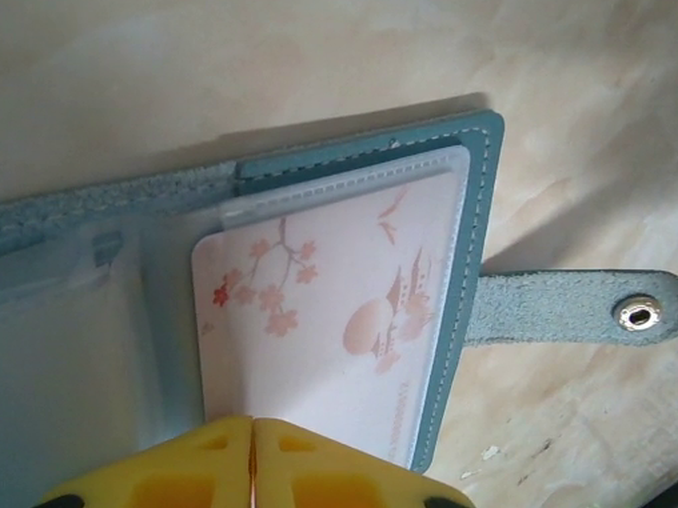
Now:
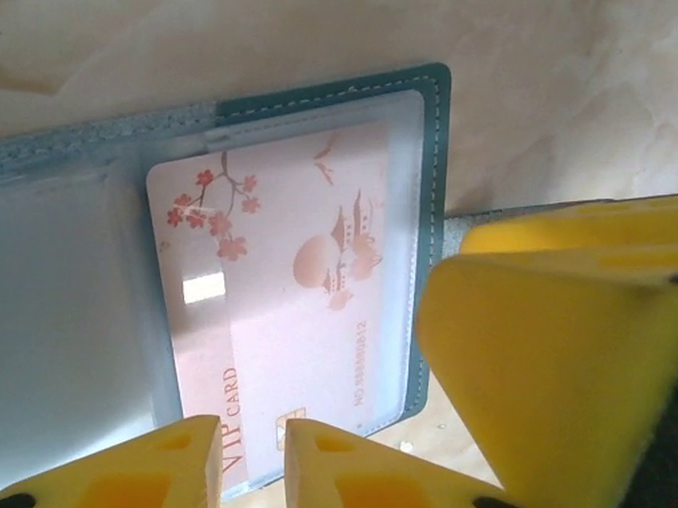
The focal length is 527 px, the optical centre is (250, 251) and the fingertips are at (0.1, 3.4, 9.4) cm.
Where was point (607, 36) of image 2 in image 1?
[641, 64]
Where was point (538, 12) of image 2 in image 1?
[569, 37]
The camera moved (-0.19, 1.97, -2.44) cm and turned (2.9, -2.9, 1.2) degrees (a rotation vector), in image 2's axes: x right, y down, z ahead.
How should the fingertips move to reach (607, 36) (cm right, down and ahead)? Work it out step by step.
Match in image 1: (641, 64)
Lens distortion: small
With the camera's turn undone = (641, 64) rotated by (-2.9, 2.9, -1.2) degrees = (673, 78)
Parallax in x = 673 − 607 = 66 px
Pixels from centre = 673 − 250 = 423 px
Depth = (focal length × move right − pixels from centre × move ahead) / parallax = (527 × (-0.19) − 423 × (-2.44)) / 66 = (-100.13 − (-1032.12)) / 66 = 931.99 / 66 = 14.1 cm
Right of the camera ≈ 9.7 cm
Down from the camera ≈ -5.8 cm
From the fingertips = (right, down, depth) − fingertips = (9.7, -5.8, 14.1) − (0.1, 3.4, 9.4) = (9.6, -9.2, 4.7) cm
If I closed now, would that point be between the fingertips? no
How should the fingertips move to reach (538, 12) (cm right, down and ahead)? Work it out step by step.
Match in image 1: (569, 37)
Lens distortion: small
With the camera's turn undone = (569, 37) rotated by (-2.9, 2.9, -1.2) degrees = (595, 54)
Parallax in x = 595 − 538 = 57 px
Pixels from centre = 595 − 250 = 345 px
Depth = (focal length × move right − pixels from centre × move ahead) / parallax = (527 × (-0.19) − 345 × (-2.44)) / 57 = (-100.13 − (-841.8)) / 57 = 741.67 / 57 = 13.0 cm
Right of the camera = (x − centre x) × depth / focal length = (538 − 250) × 13.0 / 527 = 7.1 cm
Down from the camera = (y − centre y) × depth / focal length = (12 − 251) × 13.0 / 527 = -5.9 cm
From the fingertips = (right, down, depth) − fingertips = (7.1, -5.9, 13.0) − (0.1, 3.4, 9.4) = (7.0, -9.3, 3.6) cm
If I closed now, would that point be between the fingertips? no
